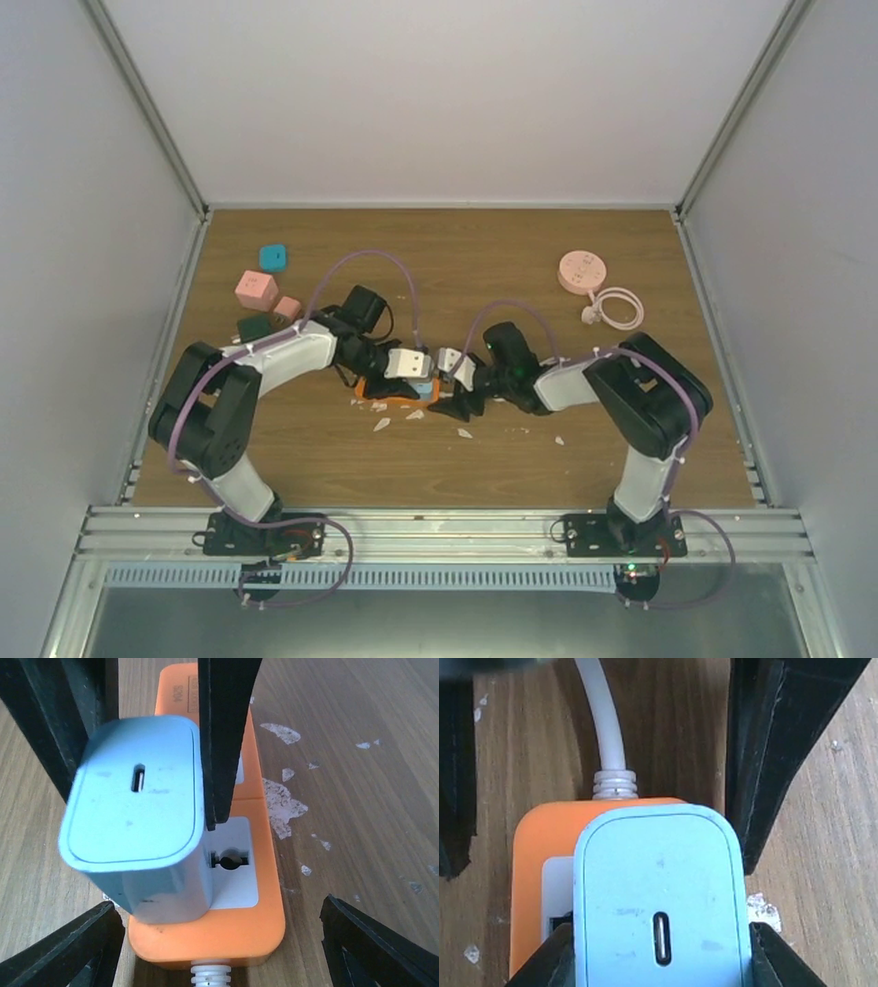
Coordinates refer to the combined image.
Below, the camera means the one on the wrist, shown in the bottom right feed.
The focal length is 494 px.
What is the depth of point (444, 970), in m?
0.146
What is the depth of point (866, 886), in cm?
15.0
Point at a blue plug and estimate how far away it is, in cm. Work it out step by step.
Pixel: (665, 962)
Opposite edges: (574, 944), (748, 937)
Span in pixels = sqrt((748 - 574)^2 + (944 - 937)^2) = 174 px
True span: about 2.7 cm
Depth = focal length * true span / span in pixels = 494 * 2.7 / 174 = 7.7 cm
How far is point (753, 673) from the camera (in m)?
0.133
